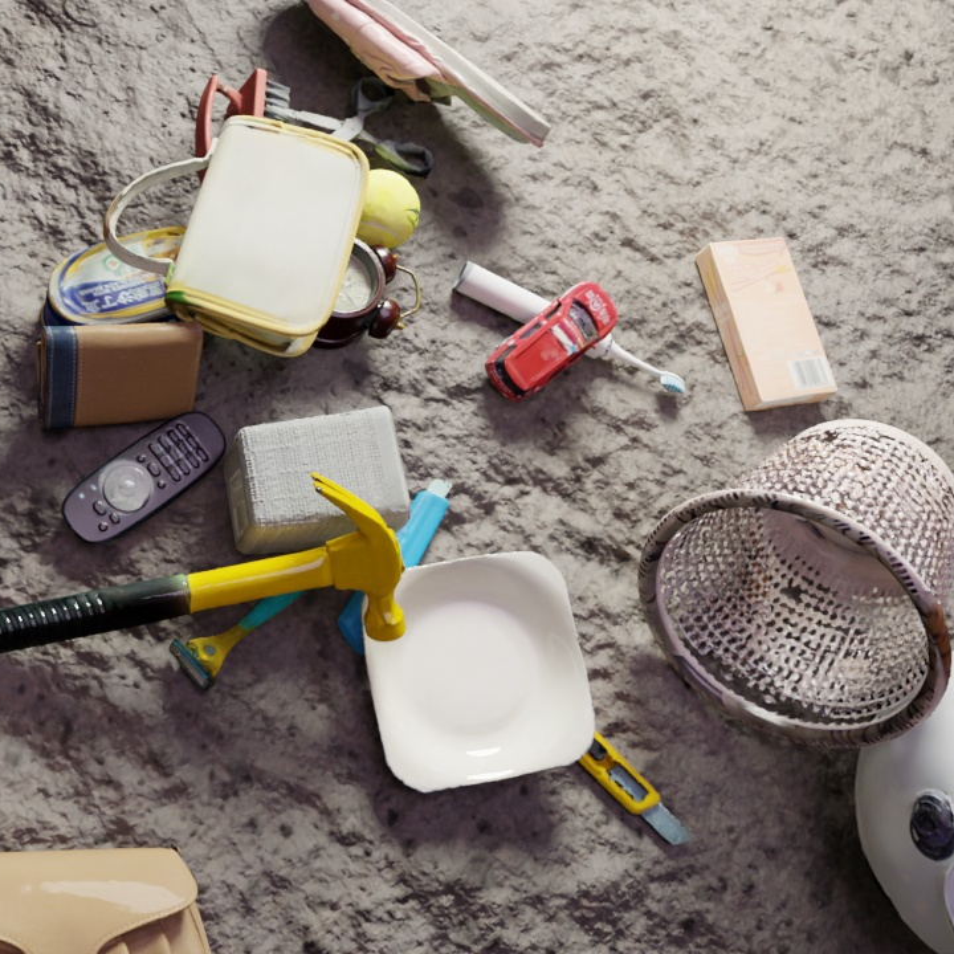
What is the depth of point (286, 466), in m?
0.849
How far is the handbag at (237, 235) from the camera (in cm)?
90.4
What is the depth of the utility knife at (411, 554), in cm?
93.3
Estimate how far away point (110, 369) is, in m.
0.865
